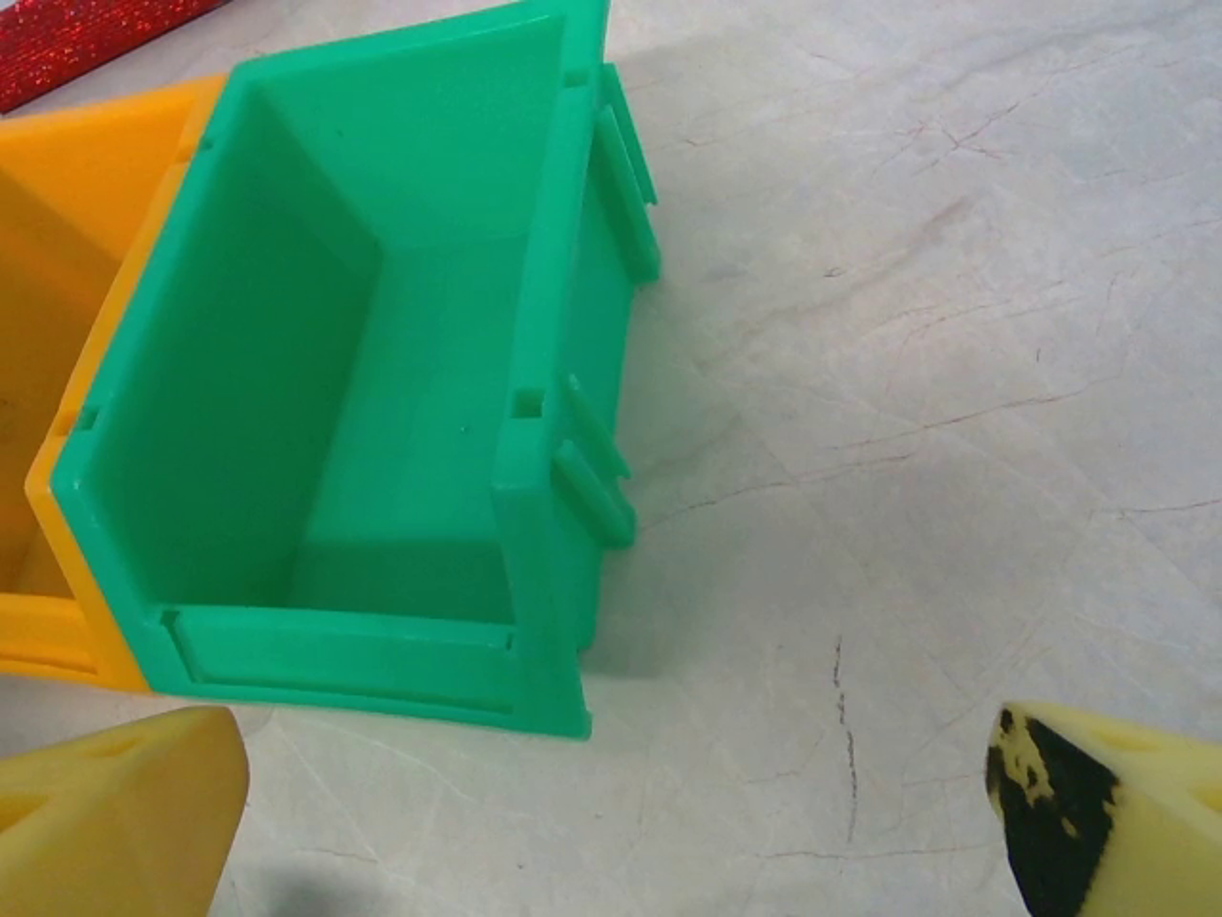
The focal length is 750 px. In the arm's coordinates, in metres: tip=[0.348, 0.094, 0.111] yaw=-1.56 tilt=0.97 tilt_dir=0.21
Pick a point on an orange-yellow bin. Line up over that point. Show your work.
Orange-yellow bin: at (90, 176)
Going straight down, the gripper lands at: (728, 794)
Gap right in the picture ≈ -0.200 m
Gap up in the picture ≈ 0.199 m
Picture right, in the arm's axes = (cos(yaw), sin(yaw)) = (cos(-1.56), sin(-1.56)) = (0.011, -1.000)
Picture up, in the arm's axes = (-sin(yaw), cos(yaw)) = (1.000, 0.011)
Move = gap right * picture right + gap up * picture up = -0.200 * (0.011, -1.000) + 0.199 * (1.000, 0.011) = (0.197, 0.202) m
Target = tip + move = (0.348, 0.094) + (0.197, 0.202) = (0.545, 0.296) m
Length of the move = sqrt(0.197^2 + 0.202^2) = 0.282 m
Lined up before the move (within 0.02 m)? 0.282 >= 0.02, so no
